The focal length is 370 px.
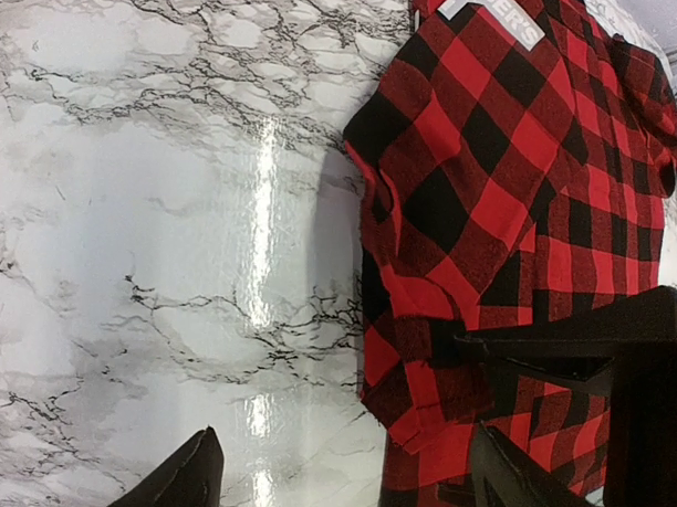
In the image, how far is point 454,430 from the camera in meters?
0.21

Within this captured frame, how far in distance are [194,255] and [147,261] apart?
2.3 cm

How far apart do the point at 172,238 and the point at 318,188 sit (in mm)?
79

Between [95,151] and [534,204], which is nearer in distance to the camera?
[95,151]

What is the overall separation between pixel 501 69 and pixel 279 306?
0.754 ft

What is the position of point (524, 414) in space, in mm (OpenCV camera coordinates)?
(134, 116, 229)

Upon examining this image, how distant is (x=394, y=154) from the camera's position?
7.88 inches

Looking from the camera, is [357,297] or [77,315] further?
[357,297]

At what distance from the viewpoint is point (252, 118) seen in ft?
0.60

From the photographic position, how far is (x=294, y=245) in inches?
7.41

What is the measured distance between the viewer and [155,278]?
0.531 ft

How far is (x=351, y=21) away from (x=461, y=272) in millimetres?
173

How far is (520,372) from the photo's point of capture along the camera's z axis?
0.13 m

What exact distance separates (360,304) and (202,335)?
3.29 inches

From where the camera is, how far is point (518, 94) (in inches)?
9.43

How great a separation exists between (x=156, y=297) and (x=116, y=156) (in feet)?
0.24

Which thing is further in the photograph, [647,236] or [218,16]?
[647,236]

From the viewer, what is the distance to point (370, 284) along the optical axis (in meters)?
0.20

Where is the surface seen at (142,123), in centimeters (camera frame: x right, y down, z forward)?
(-9.9, -6.6, 16.2)

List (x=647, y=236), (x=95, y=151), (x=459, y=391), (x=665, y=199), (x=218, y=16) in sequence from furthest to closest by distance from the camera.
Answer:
(x=665, y=199), (x=647, y=236), (x=218, y=16), (x=95, y=151), (x=459, y=391)

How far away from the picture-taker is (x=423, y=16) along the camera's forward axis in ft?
0.72

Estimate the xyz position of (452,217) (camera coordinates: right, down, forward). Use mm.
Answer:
(67, -22, 212)

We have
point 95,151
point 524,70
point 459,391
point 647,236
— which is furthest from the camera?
point 647,236
